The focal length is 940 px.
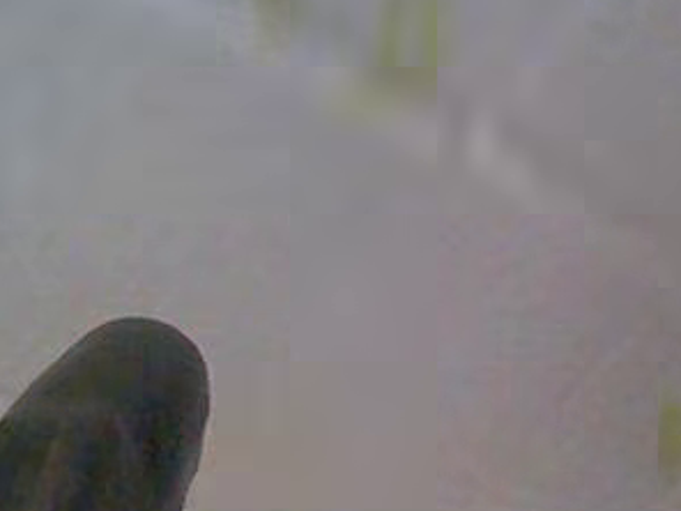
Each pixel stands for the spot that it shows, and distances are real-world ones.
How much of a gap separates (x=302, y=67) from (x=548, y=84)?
0.053m

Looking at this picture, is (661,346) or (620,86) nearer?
(620,86)

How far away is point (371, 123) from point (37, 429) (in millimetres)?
107

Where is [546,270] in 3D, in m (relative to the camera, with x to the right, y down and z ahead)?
(0.049, 0.004, 0.218)

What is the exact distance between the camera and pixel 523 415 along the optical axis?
0.251 m

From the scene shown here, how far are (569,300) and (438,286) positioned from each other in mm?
44

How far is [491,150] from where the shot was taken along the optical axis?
187 mm

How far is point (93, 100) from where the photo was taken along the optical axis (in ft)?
0.485

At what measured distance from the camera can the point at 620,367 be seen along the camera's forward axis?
0.855 feet

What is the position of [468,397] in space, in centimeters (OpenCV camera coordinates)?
(3.3, 3.7, 23.4)

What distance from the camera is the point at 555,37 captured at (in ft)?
0.582

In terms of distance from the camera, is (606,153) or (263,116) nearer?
(263,116)

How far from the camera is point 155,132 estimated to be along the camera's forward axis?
15.5cm

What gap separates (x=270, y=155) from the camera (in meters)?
0.166

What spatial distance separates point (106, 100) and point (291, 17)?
3.2 cm

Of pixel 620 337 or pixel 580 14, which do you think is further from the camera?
pixel 620 337

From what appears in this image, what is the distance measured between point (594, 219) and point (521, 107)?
44 millimetres

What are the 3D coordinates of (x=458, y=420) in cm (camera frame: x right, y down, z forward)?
(3.1, 4.4, 23.8)

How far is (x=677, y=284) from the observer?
24.7 cm

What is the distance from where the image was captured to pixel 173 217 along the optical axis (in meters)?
0.165

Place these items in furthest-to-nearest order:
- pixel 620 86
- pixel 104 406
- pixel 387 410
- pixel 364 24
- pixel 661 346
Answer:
pixel 661 346
pixel 387 410
pixel 620 86
pixel 364 24
pixel 104 406

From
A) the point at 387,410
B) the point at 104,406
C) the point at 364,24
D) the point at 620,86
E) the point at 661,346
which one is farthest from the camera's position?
the point at 661,346

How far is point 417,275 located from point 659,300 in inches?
3.41
